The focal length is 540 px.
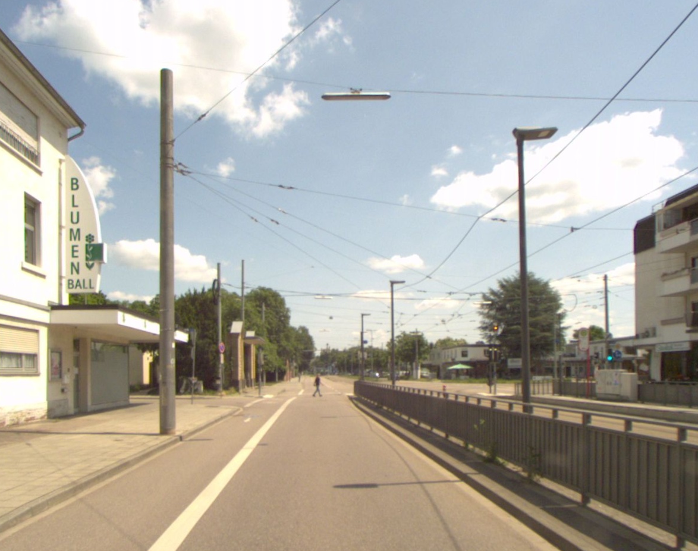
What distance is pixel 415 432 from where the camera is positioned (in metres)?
13.7

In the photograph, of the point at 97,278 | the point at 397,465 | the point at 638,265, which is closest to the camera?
the point at 397,465

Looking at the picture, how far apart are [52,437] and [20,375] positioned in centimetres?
296

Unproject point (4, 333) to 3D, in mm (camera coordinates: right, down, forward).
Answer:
(-9294, 1534, 13825)

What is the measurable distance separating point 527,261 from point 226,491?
5.28 meters

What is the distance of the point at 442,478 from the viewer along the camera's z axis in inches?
321

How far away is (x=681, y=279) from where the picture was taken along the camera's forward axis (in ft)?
112

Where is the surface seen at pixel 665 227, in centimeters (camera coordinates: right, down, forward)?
(1939, -259, 3628)

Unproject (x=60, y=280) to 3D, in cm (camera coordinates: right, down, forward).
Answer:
(-945, 21, 1722)

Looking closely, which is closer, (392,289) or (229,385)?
(392,289)

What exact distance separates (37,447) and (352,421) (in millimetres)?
10677

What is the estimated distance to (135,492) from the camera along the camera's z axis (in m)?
7.26

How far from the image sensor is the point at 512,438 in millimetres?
7380

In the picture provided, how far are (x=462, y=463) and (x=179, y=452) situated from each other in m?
6.08

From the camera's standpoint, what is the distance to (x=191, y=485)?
772cm

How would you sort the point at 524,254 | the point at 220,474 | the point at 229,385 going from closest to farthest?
the point at 524,254 < the point at 220,474 < the point at 229,385

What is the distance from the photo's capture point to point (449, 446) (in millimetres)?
10823

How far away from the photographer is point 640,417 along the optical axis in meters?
19.6

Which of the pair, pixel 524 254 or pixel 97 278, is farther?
pixel 97 278

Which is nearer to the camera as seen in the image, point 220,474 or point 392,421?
point 220,474

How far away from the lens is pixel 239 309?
180 feet

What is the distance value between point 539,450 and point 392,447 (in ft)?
19.0

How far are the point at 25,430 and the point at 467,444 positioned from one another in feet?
38.4
